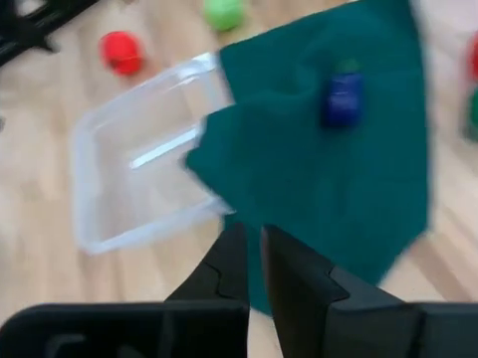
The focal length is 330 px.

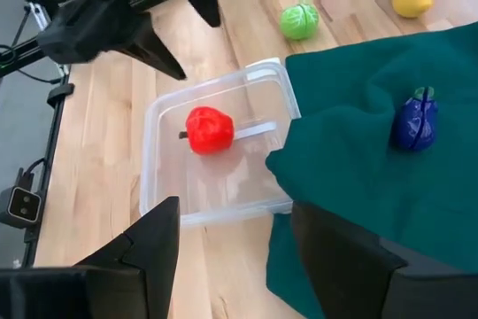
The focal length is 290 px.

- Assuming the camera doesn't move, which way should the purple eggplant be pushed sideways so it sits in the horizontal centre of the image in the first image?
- left
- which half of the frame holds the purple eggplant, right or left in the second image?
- right
